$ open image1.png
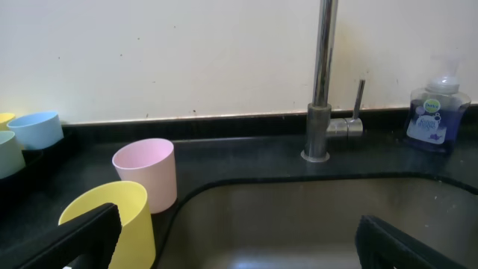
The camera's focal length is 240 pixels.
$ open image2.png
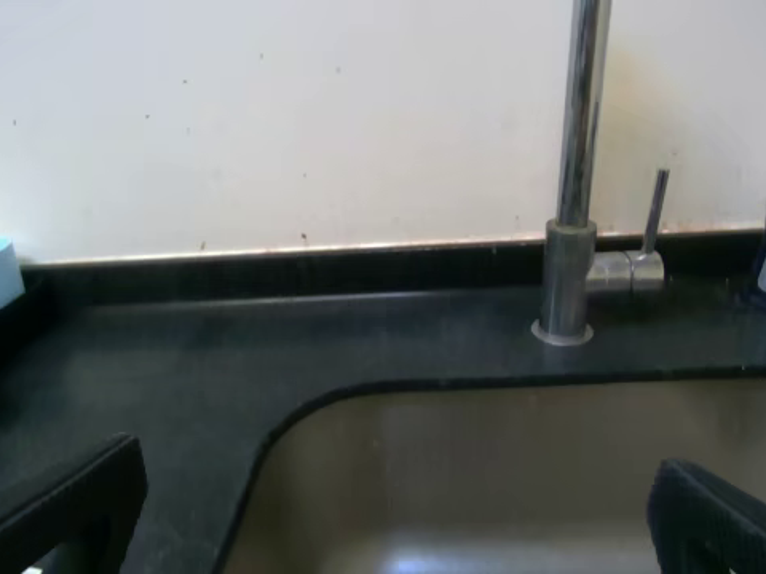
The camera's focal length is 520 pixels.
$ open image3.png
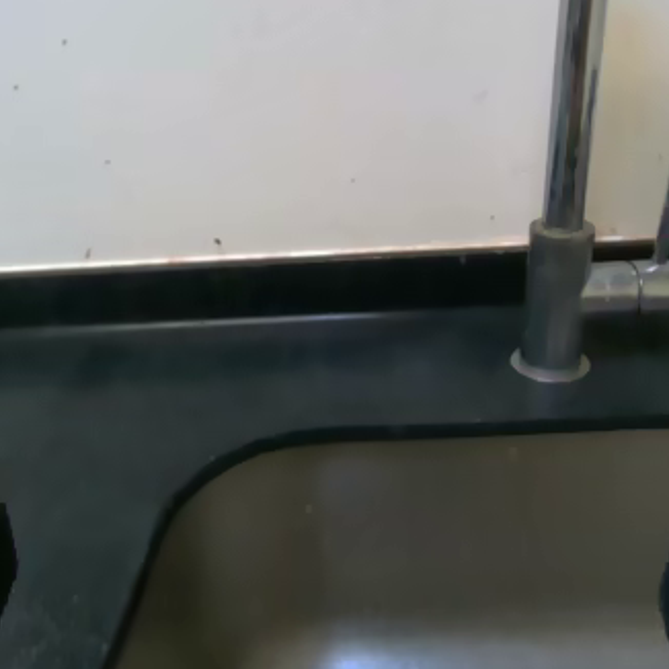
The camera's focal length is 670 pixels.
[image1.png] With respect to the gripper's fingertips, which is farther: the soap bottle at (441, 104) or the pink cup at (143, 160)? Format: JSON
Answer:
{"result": "soap bottle"}
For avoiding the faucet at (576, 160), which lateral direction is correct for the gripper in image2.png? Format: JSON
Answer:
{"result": "left"}
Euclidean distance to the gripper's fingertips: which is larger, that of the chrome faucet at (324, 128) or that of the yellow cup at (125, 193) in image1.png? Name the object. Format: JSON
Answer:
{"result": "chrome faucet"}
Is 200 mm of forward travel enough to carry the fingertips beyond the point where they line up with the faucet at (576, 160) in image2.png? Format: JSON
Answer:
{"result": false}
